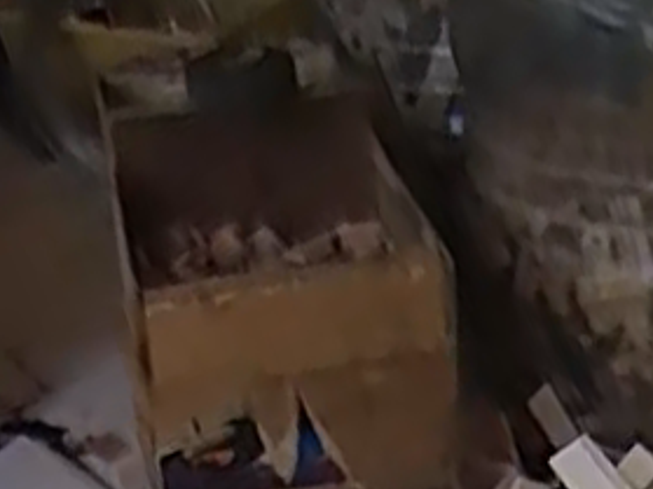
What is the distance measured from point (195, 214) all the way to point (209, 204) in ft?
0.038

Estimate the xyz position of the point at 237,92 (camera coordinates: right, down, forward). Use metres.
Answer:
(-0.049, -0.084, 0.864)

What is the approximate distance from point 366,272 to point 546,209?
13.9cm

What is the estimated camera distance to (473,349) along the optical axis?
910 millimetres

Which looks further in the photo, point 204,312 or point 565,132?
point 565,132

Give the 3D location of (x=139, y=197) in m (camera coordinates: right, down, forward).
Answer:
(-0.104, -0.026, 0.876)

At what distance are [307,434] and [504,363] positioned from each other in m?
0.190

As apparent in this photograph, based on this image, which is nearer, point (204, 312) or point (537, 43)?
point (204, 312)

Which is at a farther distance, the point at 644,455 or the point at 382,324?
the point at 644,455

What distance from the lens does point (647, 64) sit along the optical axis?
0.830 metres

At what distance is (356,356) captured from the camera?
2.457 feet

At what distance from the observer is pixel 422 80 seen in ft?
3.327

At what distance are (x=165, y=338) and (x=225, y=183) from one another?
0.172 meters

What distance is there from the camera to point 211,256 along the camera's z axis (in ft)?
2.779

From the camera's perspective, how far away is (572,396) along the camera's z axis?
34.27 inches

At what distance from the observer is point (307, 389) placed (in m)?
0.747

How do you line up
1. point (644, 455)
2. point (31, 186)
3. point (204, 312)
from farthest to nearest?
point (31, 186)
point (644, 455)
point (204, 312)

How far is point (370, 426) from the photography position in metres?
0.776

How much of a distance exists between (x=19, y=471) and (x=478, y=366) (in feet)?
0.889

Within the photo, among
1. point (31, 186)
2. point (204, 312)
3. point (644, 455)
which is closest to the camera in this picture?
point (204, 312)

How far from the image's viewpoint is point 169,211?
89.1cm

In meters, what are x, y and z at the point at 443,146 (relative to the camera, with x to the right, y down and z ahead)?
(0.079, -0.066, 1.049)

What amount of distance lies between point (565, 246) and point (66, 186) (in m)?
0.425
